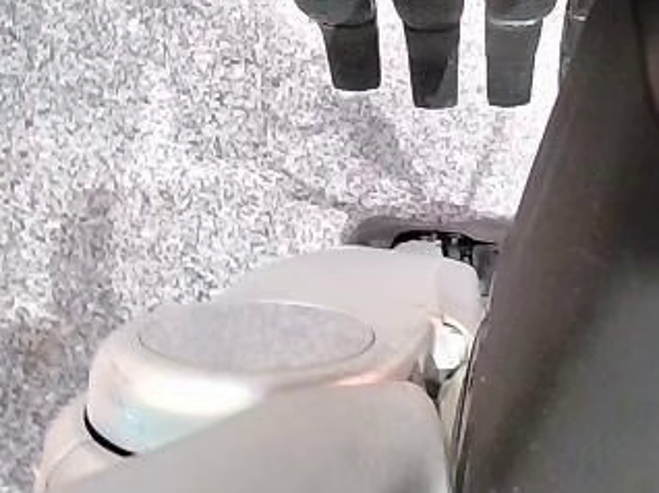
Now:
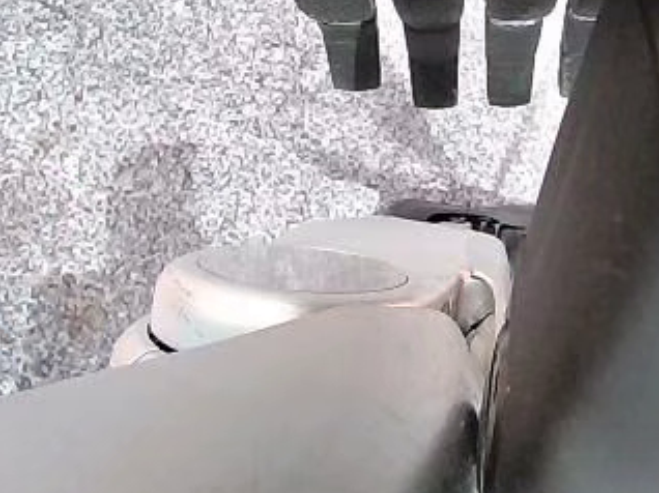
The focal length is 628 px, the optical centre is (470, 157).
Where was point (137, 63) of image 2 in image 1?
[91, 84]
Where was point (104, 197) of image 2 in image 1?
[58, 226]
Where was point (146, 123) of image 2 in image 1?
[100, 146]
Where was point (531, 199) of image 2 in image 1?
[506, 211]
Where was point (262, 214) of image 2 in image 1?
[225, 237]
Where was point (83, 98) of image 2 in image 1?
[35, 122]
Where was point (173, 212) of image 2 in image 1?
[131, 238]
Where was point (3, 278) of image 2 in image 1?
out of view
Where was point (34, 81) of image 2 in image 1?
out of view
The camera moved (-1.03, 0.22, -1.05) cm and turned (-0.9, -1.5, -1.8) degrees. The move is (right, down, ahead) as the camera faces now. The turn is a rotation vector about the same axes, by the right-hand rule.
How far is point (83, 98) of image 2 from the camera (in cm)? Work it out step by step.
In image 1: (35, 122)
Lens distortion: small
With the camera's turn undone = (35, 122) rotated by (0.9, 1.5, 1.8) degrees = (60, 100)
Disparity in x = 60 - 83 = -23 px
Pixels from centre = 60 - 470 = -410 px
Depth = (focal length * move right - pixels from centre * move ahead) / disparity = (628 * (-1.03) - (-410) * (-1.05)) / (-23) = (-646.84 - 430.5) / (-23) = -1077.34 / (-23) = 46.8 cm
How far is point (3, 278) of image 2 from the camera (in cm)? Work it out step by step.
In image 1: out of view, so can't triangulate
Depth by eye ~ 45.1 cm
